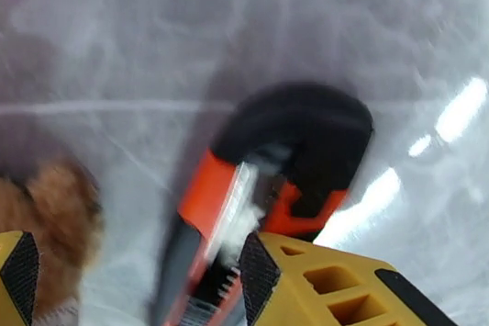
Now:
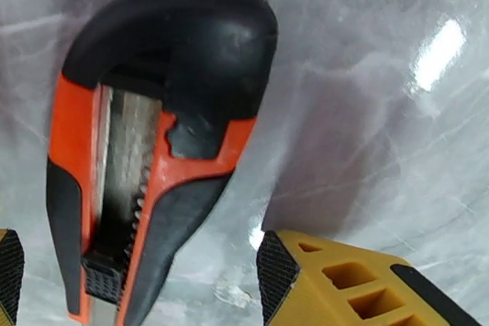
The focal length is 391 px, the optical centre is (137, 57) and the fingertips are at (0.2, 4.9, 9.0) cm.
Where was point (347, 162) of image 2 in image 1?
[413, 231]
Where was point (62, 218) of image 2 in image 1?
[176, 263]
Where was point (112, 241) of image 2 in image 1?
[211, 283]
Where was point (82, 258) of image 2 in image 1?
[185, 296]
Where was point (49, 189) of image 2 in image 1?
[171, 240]
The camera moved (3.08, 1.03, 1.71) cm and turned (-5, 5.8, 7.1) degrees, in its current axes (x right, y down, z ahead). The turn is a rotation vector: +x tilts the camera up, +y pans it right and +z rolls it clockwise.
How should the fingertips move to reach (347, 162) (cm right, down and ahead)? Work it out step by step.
In image 1: (413, 231)
Lens distortion: too large to triangulate
Depth by eye ≈ 7.7 cm
Right of the camera ≈ 4.9 cm
Down from the camera ≈ 2.4 cm
From the fingertips = (right, down, depth) − fingertips = (4.9, 2.4, 7.7) − (0.2, 4.9, 9.0) = (4.7, -2.5, -1.3) cm
Would closing now pinch that exact spot? no
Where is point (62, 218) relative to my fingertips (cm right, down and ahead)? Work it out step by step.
In image 1: (176, 263)
Lens distortion: too large to triangulate
Depth by eye ≈ 9.2 cm
Right of the camera ≈ -1.9 cm
Down from the camera ≈ 4.1 cm
From the fingertips = (right, down, depth) − fingertips = (-1.9, 4.1, 9.2) − (0.2, 4.9, 9.0) = (-2.1, -0.8, 0.2) cm
Would closing now pinch that exact spot? maybe
